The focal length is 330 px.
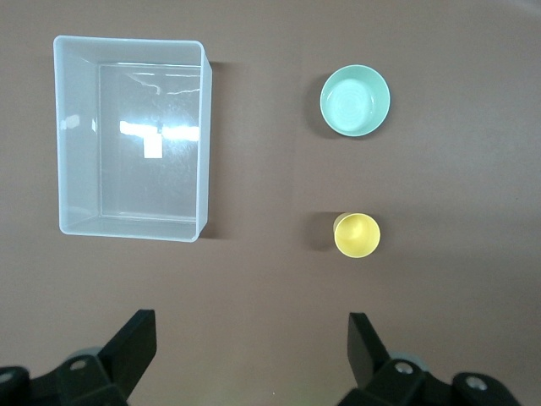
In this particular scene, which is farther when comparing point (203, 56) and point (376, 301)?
point (376, 301)

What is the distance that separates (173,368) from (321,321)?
0.324 m

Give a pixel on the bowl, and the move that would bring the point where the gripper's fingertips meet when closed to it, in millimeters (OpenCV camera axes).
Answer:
(355, 101), offset (162, -256, 437)

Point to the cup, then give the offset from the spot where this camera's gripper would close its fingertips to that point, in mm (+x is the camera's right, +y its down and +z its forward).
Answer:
[357, 236], offset (165, -7, 439)

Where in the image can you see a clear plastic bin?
[204,144]

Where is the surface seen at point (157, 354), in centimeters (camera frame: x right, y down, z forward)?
(-24.1, 30.9, 67.8)

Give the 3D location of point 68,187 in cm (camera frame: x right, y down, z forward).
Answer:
(-35.4, -3.3, 56.3)

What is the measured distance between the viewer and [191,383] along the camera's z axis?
683 millimetres

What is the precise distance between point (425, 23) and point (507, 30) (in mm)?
145

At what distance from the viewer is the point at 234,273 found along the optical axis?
65.2 cm

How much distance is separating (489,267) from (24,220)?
0.926 metres

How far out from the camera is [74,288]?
0.667m

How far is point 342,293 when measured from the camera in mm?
649

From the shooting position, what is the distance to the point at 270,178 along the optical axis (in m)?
0.627

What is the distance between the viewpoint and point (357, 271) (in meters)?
0.643

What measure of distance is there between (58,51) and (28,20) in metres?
0.174

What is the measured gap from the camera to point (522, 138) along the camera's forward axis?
60.1cm

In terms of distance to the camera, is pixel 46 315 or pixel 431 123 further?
pixel 46 315

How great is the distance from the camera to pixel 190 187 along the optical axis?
0.634m
